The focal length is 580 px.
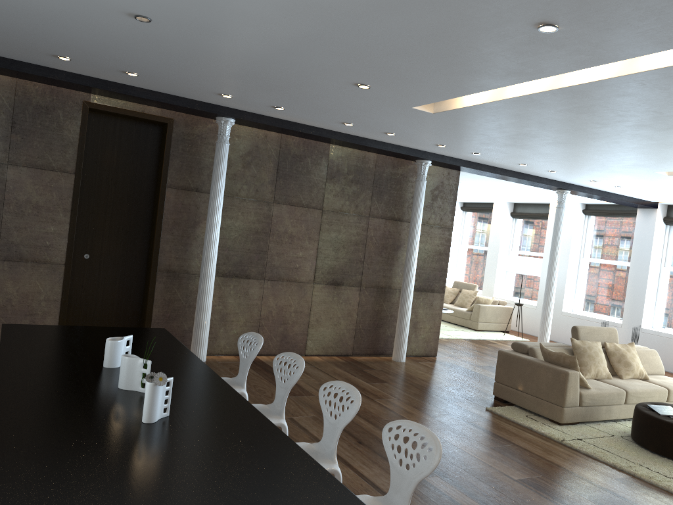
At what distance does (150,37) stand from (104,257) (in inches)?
127

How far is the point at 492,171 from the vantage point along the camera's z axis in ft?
28.6

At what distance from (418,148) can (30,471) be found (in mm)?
6695

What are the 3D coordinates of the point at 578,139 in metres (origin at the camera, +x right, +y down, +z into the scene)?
(2.55, -1.19, 6.13)

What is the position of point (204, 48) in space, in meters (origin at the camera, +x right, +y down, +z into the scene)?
(-1.03, -1.58, 4.53)

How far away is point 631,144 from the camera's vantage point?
240 inches

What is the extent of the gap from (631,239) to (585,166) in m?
4.67

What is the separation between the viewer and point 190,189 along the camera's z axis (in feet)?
23.0

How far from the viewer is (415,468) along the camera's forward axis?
8.64ft

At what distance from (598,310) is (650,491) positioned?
8045 millimetres

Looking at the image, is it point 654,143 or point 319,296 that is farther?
point 319,296

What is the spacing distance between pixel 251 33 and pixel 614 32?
2295 mm

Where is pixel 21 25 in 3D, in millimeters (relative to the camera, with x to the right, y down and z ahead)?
(-2440, -1753, 4513)

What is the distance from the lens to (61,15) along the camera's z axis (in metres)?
4.14

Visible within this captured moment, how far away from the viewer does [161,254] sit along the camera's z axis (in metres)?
6.90

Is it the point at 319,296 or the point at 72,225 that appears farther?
the point at 319,296

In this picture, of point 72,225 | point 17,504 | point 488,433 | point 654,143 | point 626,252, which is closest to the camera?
point 17,504

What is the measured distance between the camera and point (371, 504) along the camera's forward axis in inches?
109

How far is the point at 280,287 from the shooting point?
25.2ft

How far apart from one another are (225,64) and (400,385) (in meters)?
4.14

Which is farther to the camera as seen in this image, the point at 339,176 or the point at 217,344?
the point at 339,176

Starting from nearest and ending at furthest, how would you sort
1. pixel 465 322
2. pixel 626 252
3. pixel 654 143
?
pixel 654 143, pixel 626 252, pixel 465 322

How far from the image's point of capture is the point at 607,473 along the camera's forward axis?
4831mm
